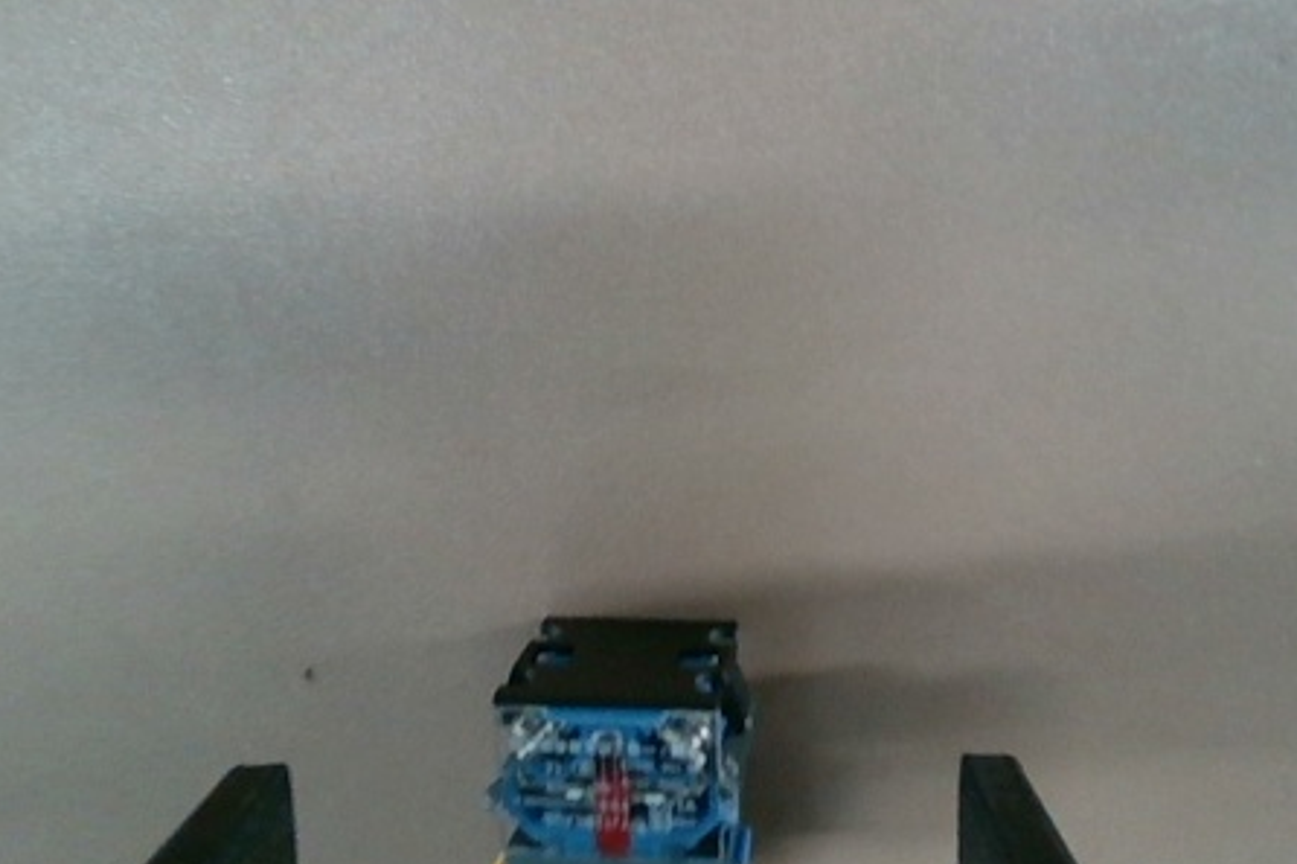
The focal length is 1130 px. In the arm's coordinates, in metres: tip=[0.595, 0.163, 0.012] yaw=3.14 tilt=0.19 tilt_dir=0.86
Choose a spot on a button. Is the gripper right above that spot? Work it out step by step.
Button: at (615, 786)
Spot straight below the gripper: (633, 785)
Offset right in the picture ≈ -0.002 m
Offset up in the picture ≈ 0.002 m
Picture right, in the arm's axes = (cos(yaw), sin(yaw)) = (cos(3.14), sin(3.14)) = (-1.000, 0.002)
Picture up, in the arm's axes = (-sin(yaw), cos(yaw)) = (-0.002, -1.000)
Move = offset right × picture right + offset up × picture up = -0.002 × (-1.000, 0.002) + 0.002 × (-0.002, -1.000) = (0.002, -0.002) m
New position = tip + move = (0.595, 0.163) + (0.002, -0.002) = (0.597, 0.161) m
Length of the move = √(0.002² + (-0.002)²) = 0.003 m
Lined up (within 0.02 m)? 0.003 < 0.02, so yes
